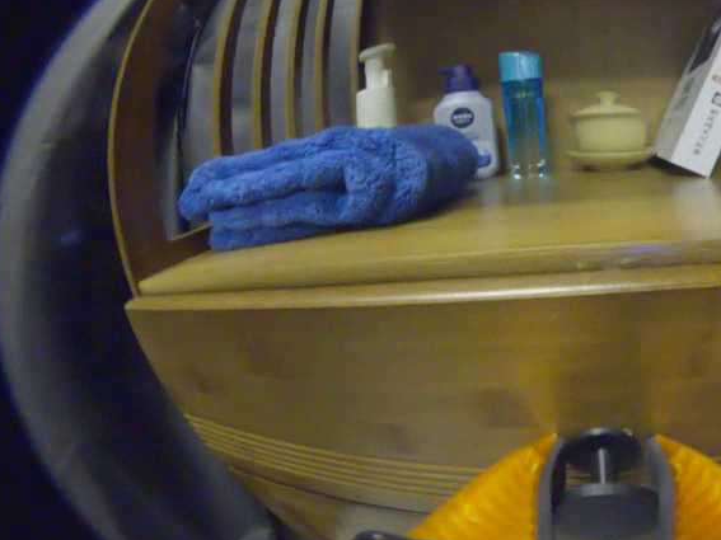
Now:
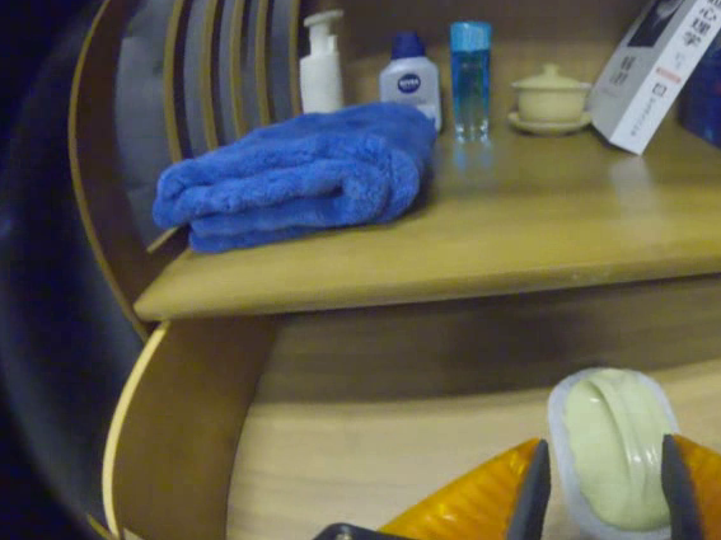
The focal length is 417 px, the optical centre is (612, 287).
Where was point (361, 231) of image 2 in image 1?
[366, 231]
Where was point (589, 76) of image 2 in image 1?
[654, 110]
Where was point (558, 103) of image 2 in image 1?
[617, 131]
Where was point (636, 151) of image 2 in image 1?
[703, 173]
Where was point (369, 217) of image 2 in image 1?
[368, 212]
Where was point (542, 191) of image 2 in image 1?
[581, 199]
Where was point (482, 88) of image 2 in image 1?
[537, 120]
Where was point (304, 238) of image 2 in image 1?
[306, 239]
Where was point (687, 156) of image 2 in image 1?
out of view
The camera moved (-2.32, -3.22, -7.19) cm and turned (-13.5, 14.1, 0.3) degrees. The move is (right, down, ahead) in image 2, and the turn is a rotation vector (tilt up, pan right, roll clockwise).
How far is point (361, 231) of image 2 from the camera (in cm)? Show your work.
Match in image 1: (366, 231)
Lens distortion: too large to triangulate
Estimated depth ≈ 20.7 cm
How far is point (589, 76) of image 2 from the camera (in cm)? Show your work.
Match in image 1: (654, 110)
Lens distortion: too large to triangulate
Estimated depth ≈ 44.2 cm
